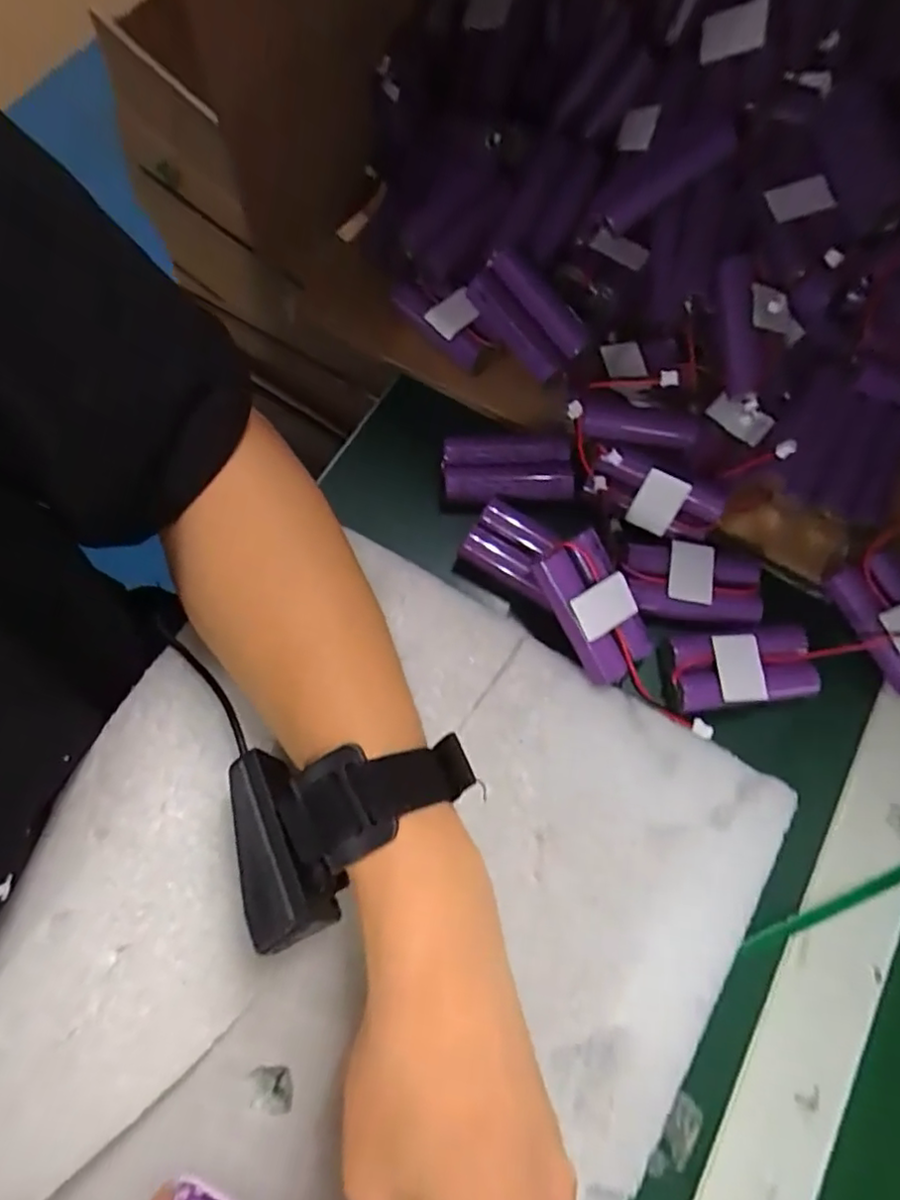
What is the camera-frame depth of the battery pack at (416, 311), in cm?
35.0
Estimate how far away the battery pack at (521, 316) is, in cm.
32.4
